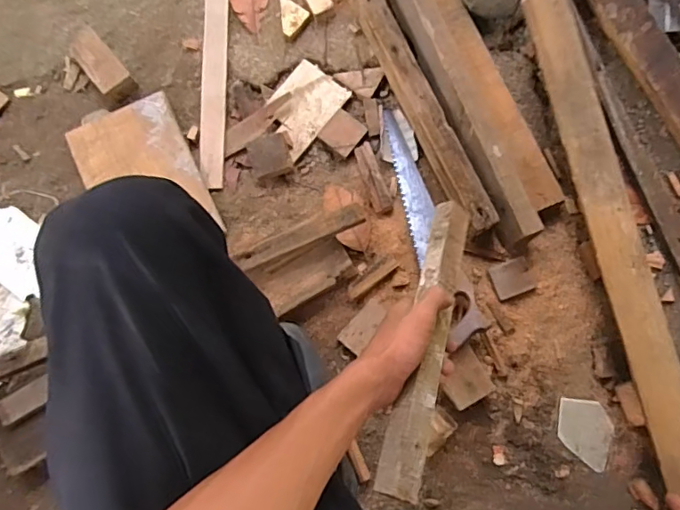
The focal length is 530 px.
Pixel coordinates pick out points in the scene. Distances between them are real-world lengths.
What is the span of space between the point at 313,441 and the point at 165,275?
16.0 centimetres

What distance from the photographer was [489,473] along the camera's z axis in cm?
74.8

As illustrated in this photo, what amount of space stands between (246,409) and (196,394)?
42 millimetres

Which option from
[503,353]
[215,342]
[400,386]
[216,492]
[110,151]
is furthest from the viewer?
[110,151]

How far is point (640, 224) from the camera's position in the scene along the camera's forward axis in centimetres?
79.8

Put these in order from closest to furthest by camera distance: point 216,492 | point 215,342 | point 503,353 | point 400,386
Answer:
1. point 216,492
2. point 215,342
3. point 400,386
4. point 503,353

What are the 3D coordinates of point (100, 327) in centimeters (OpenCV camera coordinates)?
(-15.0, 4.7, 34.9)

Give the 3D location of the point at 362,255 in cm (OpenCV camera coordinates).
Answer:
(3.9, 0.1, 82.8)

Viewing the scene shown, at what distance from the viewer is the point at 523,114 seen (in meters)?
0.857

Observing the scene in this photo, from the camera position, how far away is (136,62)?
36.73 inches

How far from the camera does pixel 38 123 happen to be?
0.926m

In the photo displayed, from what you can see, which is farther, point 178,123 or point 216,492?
point 178,123

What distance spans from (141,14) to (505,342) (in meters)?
0.823

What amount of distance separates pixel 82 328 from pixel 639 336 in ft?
2.256

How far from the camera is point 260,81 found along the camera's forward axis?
90.9 centimetres

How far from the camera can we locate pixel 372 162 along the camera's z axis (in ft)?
2.797

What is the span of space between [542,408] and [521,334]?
0.371 ft

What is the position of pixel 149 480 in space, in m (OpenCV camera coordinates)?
(-0.119, 0.143, 0.344)

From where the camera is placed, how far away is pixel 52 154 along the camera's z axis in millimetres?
904

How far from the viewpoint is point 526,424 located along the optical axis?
76.4 centimetres

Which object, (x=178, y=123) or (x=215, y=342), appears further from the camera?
(x=178, y=123)

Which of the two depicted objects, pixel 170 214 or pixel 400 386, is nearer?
pixel 170 214

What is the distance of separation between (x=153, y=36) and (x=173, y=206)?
0.686 metres
